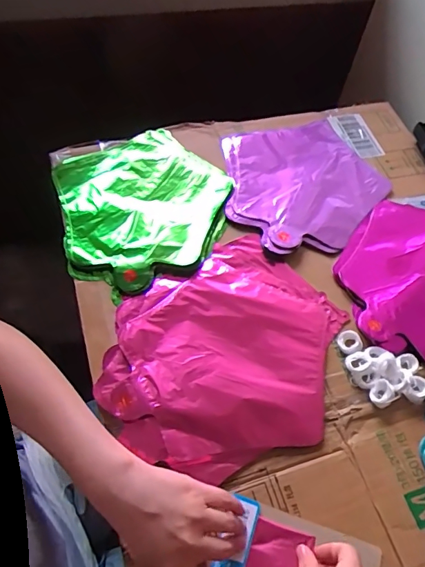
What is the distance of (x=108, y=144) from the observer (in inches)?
27.81

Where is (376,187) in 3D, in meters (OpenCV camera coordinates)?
(0.251, -0.146, 0.694)

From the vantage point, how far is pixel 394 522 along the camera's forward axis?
0.458m

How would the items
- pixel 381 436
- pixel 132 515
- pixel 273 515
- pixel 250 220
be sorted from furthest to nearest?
pixel 250 220
pixel 381 436
pixel 273 515
pixel 132 515

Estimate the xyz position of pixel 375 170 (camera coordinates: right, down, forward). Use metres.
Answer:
(0.258, -0.179, 0.716)

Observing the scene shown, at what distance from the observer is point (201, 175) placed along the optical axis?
655mm

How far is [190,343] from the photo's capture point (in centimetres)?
53.0

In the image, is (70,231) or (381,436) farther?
(70,231)

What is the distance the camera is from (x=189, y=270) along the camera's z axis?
0.582 meters

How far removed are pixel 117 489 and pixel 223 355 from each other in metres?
0.191

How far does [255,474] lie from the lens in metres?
0.473

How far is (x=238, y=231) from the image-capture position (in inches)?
24.77

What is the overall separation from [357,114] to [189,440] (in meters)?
0.646

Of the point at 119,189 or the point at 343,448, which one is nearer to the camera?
the point at 343,448

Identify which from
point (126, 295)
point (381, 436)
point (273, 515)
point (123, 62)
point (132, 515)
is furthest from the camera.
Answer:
point (123, 62)

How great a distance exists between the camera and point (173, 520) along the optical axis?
14.98 inches

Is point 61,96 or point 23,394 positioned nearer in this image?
point 23,394

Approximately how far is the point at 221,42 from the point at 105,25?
254 millimetres

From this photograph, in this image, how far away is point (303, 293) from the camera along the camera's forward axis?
0.580 metres

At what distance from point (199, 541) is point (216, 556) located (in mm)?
24

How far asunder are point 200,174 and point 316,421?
371 millimetres

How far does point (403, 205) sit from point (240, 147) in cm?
26.6

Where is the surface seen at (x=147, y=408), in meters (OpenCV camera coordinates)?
(-0.069, 0.133, 0.481)
